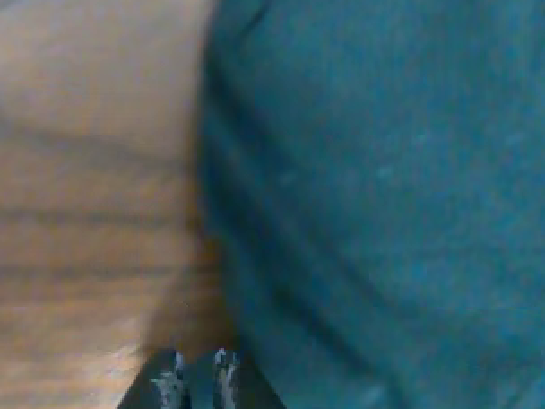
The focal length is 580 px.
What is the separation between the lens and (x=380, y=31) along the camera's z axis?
0.568ft

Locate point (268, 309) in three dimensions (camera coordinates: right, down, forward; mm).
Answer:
(-2, 27, 152)

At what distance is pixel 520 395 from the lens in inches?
6.75

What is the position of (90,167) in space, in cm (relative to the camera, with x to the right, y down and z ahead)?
(-4.6, -0.9, 14.3)

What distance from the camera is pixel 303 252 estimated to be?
15.6 cm

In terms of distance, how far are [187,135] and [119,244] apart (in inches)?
1.33

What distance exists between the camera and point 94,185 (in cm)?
14.3

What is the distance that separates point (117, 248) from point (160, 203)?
1.6 centimetres

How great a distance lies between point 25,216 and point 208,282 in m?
0.049

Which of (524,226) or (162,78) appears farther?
(524,226)

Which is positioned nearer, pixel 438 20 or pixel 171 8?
pixel 171 8

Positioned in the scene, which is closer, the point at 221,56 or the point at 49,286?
the point at 49,286

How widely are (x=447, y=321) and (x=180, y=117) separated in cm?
9.1

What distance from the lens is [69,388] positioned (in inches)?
5.32

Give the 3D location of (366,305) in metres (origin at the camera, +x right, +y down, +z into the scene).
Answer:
(0.024, 0.026, 0.159)

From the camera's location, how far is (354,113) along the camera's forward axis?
0.166m

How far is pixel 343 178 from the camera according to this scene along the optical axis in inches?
6.40

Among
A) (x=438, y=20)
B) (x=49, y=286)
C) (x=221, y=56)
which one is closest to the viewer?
(x=49, y=286)

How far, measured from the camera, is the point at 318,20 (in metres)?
0.166

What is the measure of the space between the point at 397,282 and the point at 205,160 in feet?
0.200

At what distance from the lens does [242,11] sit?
161mm

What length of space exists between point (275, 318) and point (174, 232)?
0.034 meters

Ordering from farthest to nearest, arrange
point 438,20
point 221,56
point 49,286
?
1. point 438,20
2. point 221,56
3. point 49,286
